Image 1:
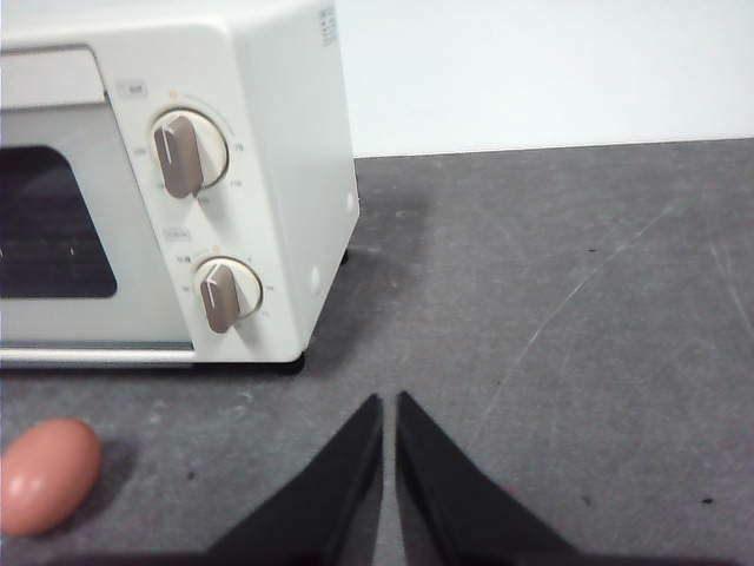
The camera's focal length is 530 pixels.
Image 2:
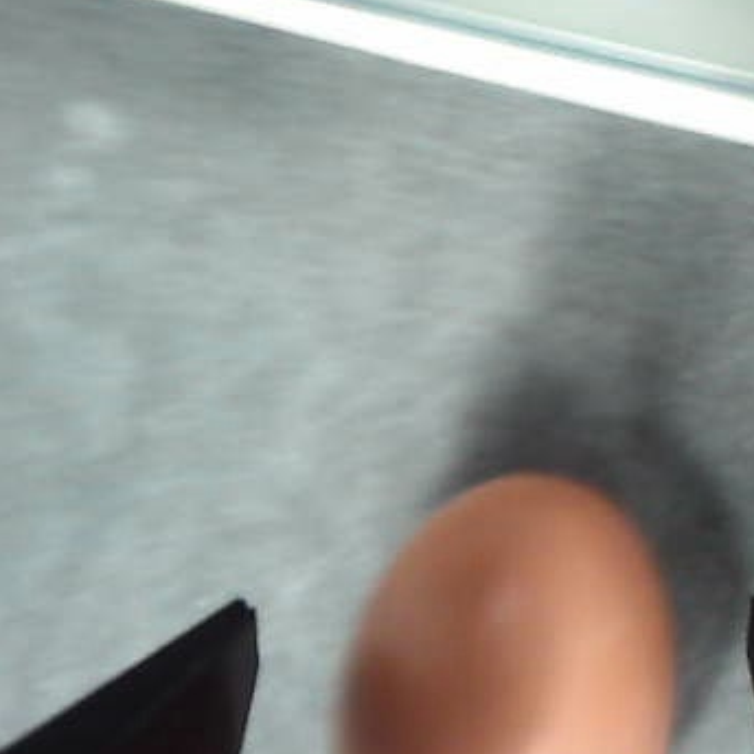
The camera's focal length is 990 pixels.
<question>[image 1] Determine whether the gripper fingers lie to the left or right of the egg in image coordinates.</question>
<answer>right</answer>
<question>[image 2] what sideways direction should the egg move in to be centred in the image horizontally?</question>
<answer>left</answer>
